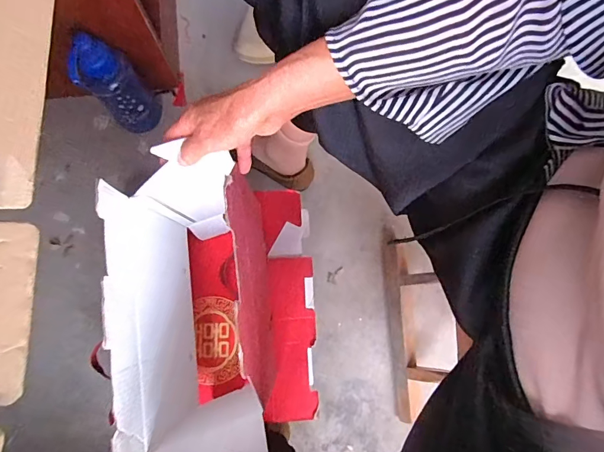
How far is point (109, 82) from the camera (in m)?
0.668
